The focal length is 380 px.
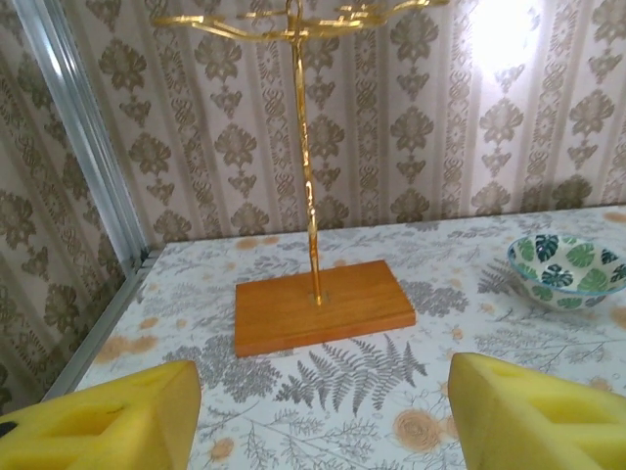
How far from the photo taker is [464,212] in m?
0.68

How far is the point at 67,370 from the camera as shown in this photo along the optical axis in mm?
489

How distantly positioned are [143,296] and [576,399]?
572 millimetres

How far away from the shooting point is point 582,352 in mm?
393

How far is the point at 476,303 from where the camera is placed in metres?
0.47

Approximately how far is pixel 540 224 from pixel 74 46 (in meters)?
0.76

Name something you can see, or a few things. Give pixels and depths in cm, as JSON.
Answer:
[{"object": "patterned green bowl", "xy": [567, 272], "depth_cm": 48.2}]

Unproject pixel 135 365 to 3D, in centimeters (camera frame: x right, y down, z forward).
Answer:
(-20.9, 15.0, 43.7)

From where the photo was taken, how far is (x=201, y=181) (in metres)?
0.65

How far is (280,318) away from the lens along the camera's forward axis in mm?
457

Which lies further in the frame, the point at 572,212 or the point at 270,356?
the point at 572,212

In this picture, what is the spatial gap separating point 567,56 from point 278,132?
445mm

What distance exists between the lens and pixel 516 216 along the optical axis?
2.136ft

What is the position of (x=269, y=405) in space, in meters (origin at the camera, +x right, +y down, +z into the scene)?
(-0.046, 0.168, 0.374)

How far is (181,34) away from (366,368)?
50.7cm

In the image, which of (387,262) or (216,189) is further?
(216,189)

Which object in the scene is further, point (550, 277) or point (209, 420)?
point (550, 277)

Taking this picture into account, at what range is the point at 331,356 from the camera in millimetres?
421
